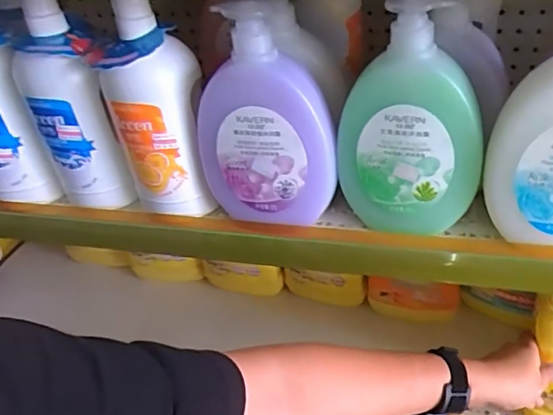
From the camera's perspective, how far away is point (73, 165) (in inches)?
23.70

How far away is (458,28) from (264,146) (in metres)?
0.208

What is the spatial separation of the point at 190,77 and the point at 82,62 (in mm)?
102

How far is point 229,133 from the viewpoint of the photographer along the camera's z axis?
51.4 cm

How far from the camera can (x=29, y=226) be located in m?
0.650

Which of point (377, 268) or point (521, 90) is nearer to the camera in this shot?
point (521, 90)

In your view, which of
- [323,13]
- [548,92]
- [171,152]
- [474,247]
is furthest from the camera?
[323,13]

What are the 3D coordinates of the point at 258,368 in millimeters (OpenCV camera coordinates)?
(-14, 126, 407)

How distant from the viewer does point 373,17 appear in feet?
2.419

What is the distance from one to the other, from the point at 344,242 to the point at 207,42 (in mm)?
432

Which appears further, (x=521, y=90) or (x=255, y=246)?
(x=255, y=246)

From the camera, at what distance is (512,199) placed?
45.5cm

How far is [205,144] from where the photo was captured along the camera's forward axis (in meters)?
0.535

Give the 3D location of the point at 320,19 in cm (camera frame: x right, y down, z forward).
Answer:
(5.4, -22.3, 63.7)

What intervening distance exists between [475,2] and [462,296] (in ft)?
1.458

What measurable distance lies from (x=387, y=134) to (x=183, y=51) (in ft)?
0.708

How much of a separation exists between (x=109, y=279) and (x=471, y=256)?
798 mm

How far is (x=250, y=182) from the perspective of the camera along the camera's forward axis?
1.750ft

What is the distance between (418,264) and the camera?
1.647 feet

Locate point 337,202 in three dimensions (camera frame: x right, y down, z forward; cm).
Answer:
(6.7, -0.5, 56.9)

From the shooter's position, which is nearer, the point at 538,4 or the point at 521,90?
the point at 521,90

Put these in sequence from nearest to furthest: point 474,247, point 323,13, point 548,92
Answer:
point 548,92, point 474,247, point 323,13

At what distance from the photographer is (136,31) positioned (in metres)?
0.511
